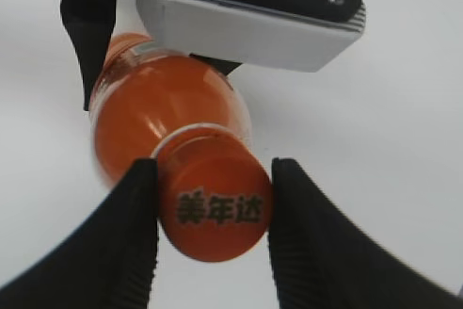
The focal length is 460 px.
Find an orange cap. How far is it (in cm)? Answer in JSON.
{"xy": [215, 187], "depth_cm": 10.9}
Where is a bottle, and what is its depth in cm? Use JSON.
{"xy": [163, 105], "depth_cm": 15.5}
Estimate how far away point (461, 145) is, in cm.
43.8
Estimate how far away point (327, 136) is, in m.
0.40
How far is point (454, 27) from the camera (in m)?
0.41
